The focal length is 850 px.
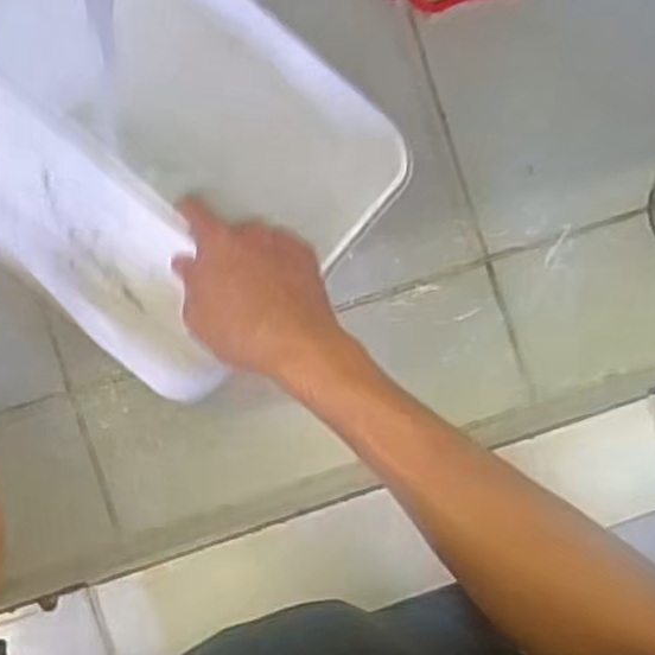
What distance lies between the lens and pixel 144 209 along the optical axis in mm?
538

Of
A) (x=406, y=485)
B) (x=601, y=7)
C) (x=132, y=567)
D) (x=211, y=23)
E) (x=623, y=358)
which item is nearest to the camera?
(x=406, y=485)

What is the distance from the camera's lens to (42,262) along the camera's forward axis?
0.633m

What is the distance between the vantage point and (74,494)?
72.9 centimetres

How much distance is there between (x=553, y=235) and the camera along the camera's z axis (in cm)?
82.2

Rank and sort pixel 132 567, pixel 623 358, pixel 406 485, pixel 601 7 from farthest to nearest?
pixel 601 7
pixel 623 358
pixel 132 567
pixel 406 485

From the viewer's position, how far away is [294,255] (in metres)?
0.501

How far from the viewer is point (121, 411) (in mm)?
734

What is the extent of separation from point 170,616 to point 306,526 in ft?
0.351

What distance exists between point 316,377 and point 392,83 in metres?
0.448

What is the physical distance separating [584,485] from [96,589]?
0.336 m

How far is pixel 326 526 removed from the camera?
21.49 inches

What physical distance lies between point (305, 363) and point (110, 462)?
0.347 meters

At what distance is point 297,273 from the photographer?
492mm

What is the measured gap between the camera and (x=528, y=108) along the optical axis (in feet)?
2.752

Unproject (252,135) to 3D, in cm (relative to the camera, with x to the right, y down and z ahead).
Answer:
(-5.9, -13.9, 66.8)

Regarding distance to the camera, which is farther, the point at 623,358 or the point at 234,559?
the point at 623,358

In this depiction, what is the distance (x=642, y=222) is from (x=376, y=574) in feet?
1.567

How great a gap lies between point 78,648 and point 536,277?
1.739 feet

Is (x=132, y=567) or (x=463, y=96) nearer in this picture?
(x=132, y=567)

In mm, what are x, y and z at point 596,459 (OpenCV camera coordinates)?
(184, 95, 590)

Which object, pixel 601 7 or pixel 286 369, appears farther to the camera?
pixel 601 7

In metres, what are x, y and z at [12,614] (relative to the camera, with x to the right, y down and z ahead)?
(-0.202, 0.184, 0.512)
